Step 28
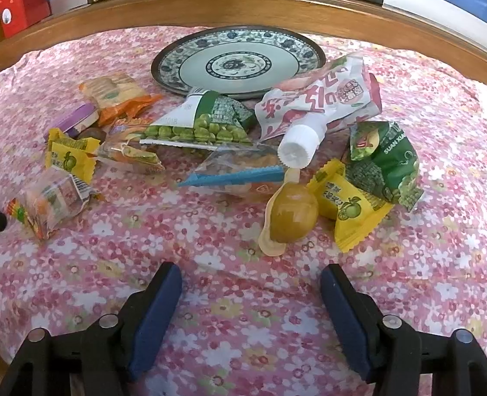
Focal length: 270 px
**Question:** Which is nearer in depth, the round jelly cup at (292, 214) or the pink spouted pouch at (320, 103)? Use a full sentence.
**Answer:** Looking at the round jelly cup at (292, 214) and the pink spouted pouch at (320, 103), the camera sits closer to the round jelly cup.

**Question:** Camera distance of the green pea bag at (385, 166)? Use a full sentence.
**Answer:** From the lens, the green pea bag at (385, 166) is about 0.120m away.

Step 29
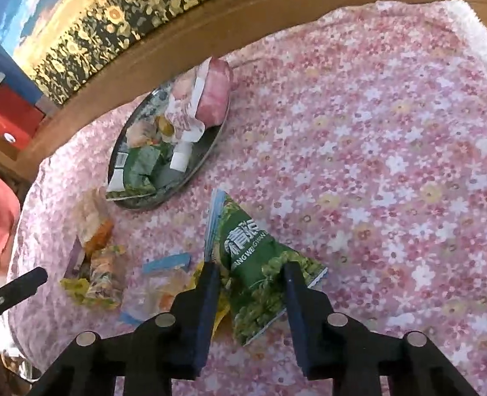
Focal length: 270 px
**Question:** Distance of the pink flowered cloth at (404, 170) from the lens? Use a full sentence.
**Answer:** Judging by eye, the pink flowered cloth at (404, 170) is 0.134m from the camera.

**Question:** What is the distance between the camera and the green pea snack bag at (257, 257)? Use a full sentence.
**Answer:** The green pea snack bag at (257, 257) appears at a camera distance of 0.127m.

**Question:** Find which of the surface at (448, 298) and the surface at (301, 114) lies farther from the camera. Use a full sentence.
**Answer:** Of the surface at (448, 298) and the surface at (301, 114), the one farther from the camera is the surface at (301, 114).

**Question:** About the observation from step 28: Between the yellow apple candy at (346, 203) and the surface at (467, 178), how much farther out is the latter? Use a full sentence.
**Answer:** The difference in camera distance, the surface at (467, 178) minus the yellow apple candy at (346, 203), is 0.031m.

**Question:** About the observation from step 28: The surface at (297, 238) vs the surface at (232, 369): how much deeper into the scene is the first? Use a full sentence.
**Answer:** The extra depth of the surface at (297, 238) over the surface at (232, 369) is 0.031m.

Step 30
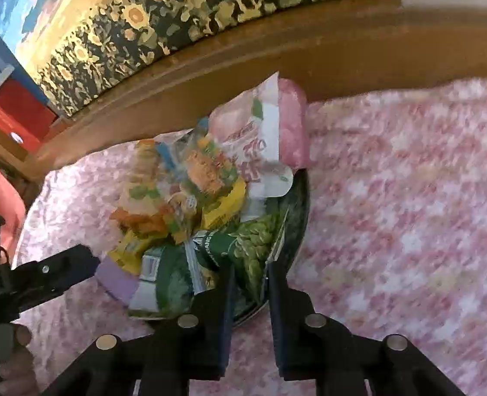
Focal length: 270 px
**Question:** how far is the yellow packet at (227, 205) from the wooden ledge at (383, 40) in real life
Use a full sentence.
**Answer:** The distance from the wooden ledge at (383, 40) to the yellow packet at (227, 205) is 0.138m.

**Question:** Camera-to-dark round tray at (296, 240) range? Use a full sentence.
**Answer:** The depth at the dark round tray at (296, 240) is 0.138m.

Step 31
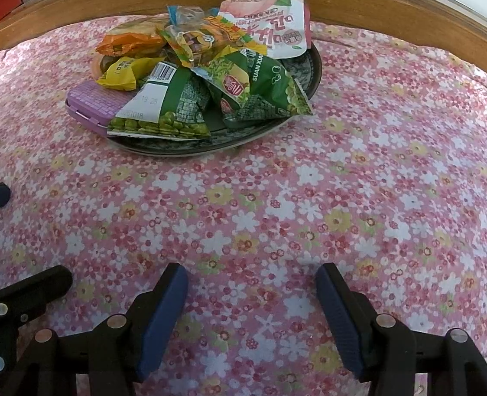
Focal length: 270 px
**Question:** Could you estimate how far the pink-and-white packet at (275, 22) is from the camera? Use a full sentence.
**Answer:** The distance between the lens and the pink-and-white packet at (275, 22) is 0.160m.

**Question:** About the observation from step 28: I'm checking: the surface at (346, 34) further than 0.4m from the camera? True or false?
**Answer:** False

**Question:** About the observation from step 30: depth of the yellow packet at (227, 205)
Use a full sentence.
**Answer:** Judging by eye, the yellow packet at (227, 205) is 0.153m from the camera.

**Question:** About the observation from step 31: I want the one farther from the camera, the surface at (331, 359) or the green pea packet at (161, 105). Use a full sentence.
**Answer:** Of the surface at (331, 359) and the green pea packet at (161, 105), the one farther from the camera is the green pea packet at (161, 105).

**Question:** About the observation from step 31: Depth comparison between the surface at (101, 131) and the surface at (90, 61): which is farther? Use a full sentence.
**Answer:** Measured from the camera, the farther of the surface at (101, 131) and the surface at (90, 61) is the surface at (90, 61).

